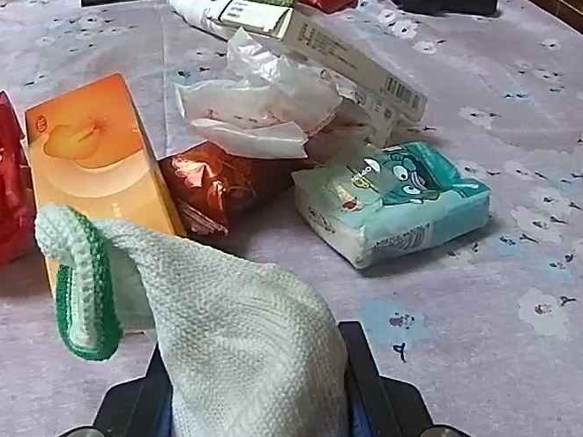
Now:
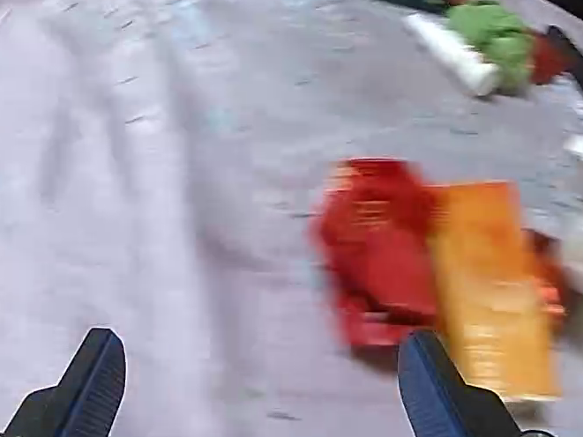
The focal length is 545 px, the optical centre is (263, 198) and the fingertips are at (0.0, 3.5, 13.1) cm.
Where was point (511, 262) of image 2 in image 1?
[116, 147]
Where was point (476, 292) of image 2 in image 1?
[69, 186]
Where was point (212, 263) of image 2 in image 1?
out of view
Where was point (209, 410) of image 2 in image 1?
out of view
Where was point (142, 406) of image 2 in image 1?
out of view
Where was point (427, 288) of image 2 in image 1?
[20, 198]
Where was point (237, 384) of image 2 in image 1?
out of view
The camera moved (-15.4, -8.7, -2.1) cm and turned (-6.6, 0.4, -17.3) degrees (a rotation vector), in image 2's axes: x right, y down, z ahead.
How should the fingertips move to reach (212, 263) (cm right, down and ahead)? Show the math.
Match in image 1: out of view, so can't triangulate
Depth by eye: about 22.5 cm
Right of the camera = (x - centre x) * depth / focal length = (212 - 263) * 22.5 / 545 = -2.1 cm
Down from the camera = (y - centre y) * depth / focal length = (263 - 198) * 22.5 / 545 = 2.7 cm
From the fingertips = (right, down, depth) - fingertips = (-2.1, 2.7, 22.5) - (0.0, 3.5, 13.1) = (-2.1, -0.8, 9.4) cm
If I closed now, would that point be between the fingertips? no
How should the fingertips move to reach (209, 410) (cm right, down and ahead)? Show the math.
Match in image 1: out of view, so can't triangulate
Depth by eye: about 18.0 cm
Right of the camera: about -1.9 cm
Down from the camera: about 7.4 cm
From the fingertips = (right, down, depth) - fingertips = (-1.9, 7.4, 18.0) - (0.0, 3.5, 13.1) = (-1.9, 3.9, 4.9) cm
If I closed now, would that point be between the fingertips? no
